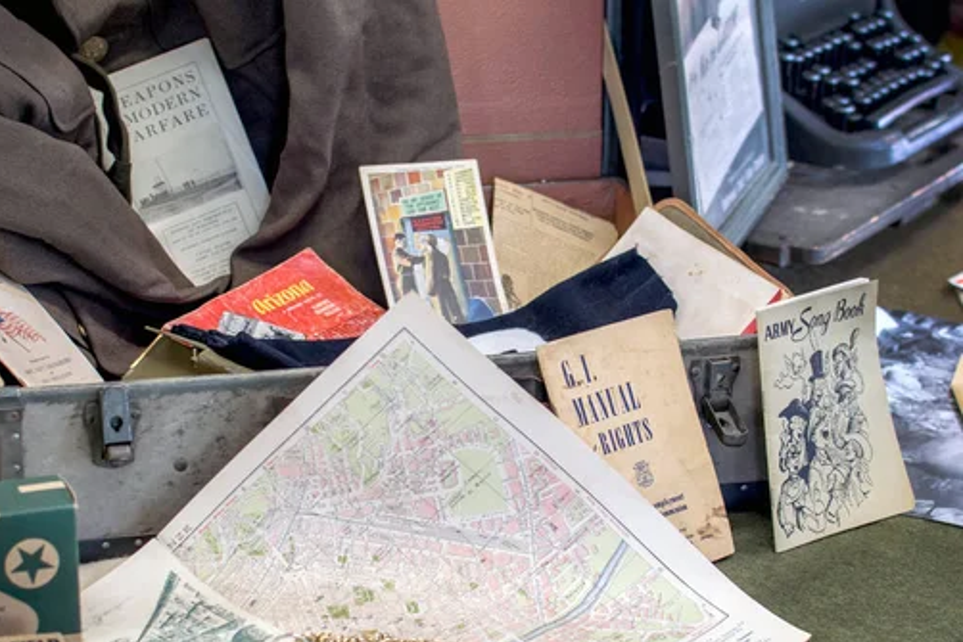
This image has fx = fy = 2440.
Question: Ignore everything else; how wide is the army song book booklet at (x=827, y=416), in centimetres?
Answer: 8 centimeters

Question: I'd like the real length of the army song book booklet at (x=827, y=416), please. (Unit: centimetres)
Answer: 16 centimeters

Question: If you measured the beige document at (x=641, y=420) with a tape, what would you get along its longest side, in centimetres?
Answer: 17 centimeters

